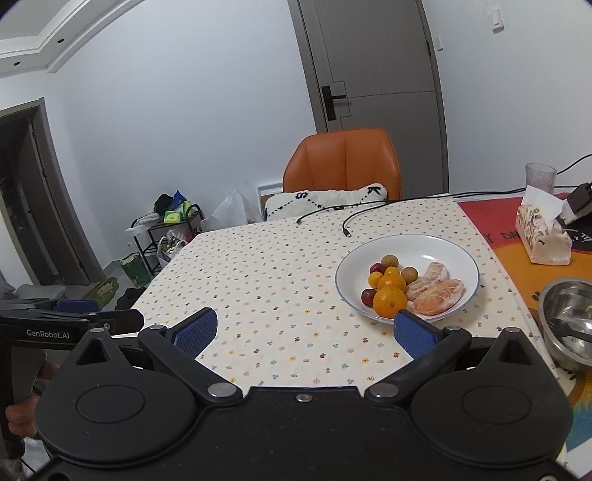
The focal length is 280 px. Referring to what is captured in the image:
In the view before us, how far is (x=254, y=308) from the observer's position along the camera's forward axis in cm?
43.4

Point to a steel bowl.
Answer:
[570, 322]

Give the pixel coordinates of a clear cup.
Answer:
(541, 177)

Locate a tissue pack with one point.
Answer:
[544, 236]

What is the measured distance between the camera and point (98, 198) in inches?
84.41

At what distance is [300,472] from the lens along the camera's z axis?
35 mm

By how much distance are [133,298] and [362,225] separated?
6.430 ft

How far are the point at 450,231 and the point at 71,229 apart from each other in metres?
3.097

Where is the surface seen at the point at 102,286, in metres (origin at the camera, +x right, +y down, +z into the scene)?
(-2.052, 0.422, 2.236)

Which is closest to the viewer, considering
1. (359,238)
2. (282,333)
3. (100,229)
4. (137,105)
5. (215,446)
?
(215,446)

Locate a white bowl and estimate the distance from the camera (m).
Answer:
(437, 248), 0.418 m

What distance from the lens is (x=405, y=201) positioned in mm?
678

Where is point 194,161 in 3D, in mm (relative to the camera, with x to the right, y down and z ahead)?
(-846, -633, 1935)

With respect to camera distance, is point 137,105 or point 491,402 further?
point 137,105

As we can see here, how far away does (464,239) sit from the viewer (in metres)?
0.472

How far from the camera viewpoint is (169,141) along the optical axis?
186.2cm

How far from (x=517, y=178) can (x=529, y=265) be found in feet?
2.741

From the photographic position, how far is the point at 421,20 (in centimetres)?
126.6

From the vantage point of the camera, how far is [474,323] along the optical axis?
0.984 feet

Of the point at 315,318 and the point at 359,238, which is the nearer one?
the point at 315,318

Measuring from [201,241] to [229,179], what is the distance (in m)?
1.369
